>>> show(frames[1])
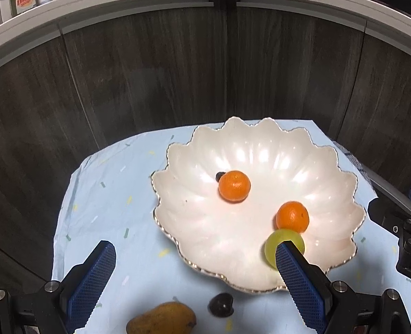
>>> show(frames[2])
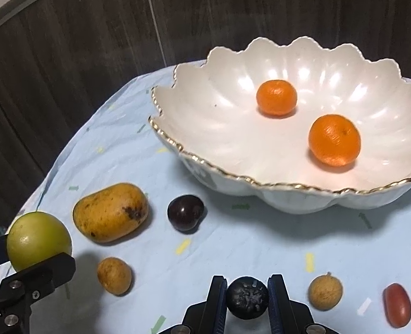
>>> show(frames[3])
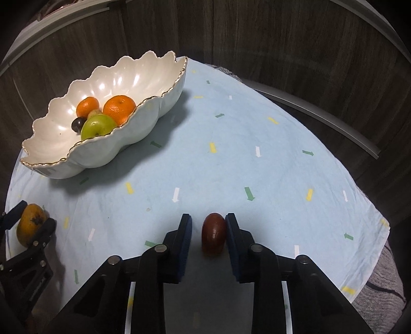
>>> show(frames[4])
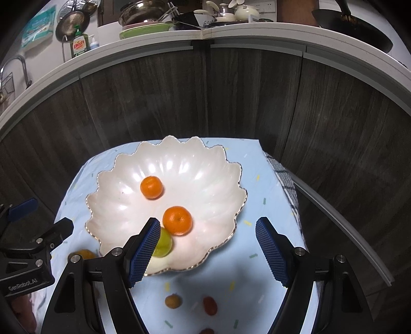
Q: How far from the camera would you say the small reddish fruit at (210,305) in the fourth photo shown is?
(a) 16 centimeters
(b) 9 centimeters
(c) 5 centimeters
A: a
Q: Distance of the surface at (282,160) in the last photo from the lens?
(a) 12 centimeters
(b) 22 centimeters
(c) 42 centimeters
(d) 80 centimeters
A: c
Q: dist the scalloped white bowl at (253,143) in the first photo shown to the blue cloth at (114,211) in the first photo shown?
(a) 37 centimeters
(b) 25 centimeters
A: b
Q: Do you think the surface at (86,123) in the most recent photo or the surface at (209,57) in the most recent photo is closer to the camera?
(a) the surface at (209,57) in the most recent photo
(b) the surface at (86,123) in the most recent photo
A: b
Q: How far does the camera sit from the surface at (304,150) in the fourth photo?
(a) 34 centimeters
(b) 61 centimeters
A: a
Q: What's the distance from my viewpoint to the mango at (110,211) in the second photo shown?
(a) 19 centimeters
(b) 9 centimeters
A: a
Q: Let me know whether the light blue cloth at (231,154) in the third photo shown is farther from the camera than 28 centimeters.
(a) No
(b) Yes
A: a
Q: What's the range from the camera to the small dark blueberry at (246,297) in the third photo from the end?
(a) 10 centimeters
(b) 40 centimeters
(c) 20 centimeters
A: a
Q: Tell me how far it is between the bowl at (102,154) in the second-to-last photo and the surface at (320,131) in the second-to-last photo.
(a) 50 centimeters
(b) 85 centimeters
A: a
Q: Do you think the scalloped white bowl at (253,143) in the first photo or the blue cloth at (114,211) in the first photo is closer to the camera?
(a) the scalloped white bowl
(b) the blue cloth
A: b
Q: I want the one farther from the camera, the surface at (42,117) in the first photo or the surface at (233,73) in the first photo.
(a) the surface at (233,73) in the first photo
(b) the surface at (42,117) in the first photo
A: a
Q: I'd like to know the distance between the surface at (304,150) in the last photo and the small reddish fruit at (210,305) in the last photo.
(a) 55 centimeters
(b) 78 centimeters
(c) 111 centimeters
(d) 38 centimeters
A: d
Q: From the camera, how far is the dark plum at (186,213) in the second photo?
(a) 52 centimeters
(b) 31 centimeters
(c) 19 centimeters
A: c
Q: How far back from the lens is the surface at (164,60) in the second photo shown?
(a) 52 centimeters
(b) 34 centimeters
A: a
